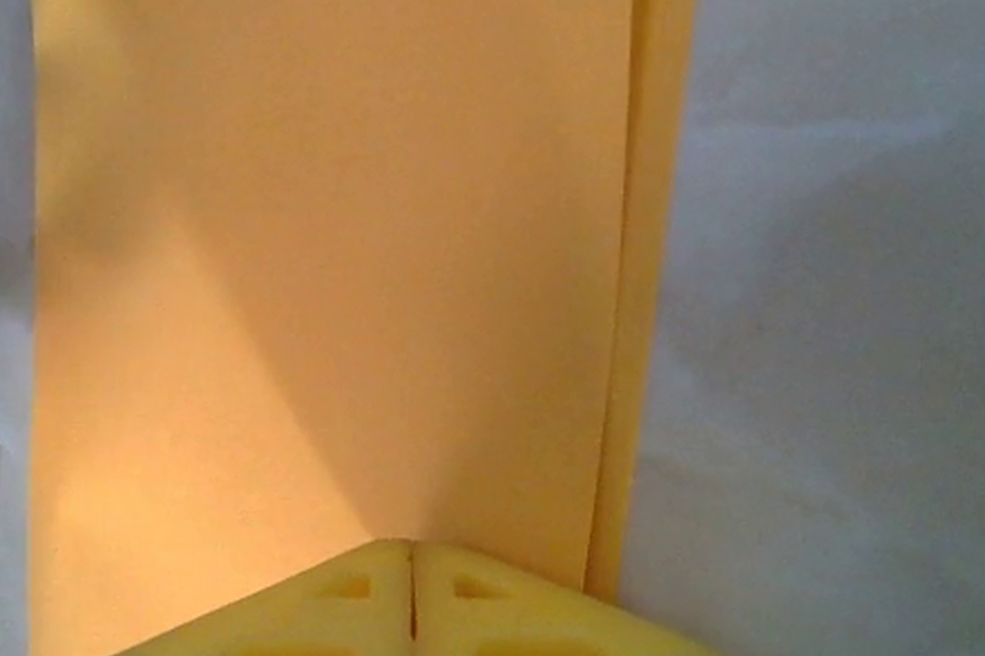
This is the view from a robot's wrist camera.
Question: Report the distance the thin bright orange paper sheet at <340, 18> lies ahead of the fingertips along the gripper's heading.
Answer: roughly 0.025 metres

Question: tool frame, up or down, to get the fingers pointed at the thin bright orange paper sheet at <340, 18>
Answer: up

